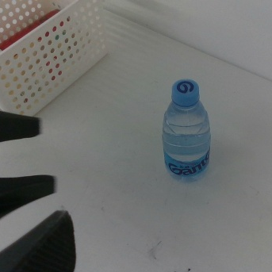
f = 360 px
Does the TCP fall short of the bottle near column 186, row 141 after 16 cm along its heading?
Yes.
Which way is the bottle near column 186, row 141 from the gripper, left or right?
right
